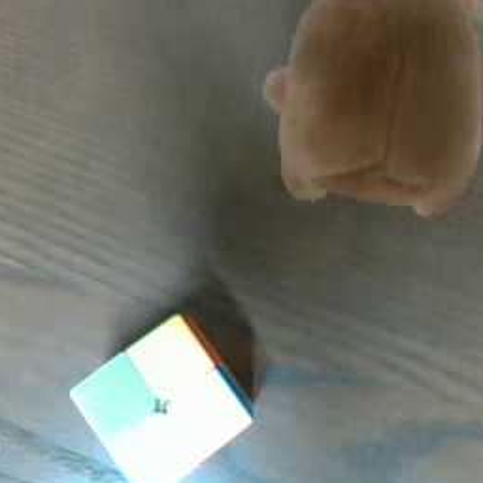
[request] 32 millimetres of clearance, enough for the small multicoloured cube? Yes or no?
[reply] no
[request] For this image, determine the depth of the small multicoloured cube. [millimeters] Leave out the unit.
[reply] 224
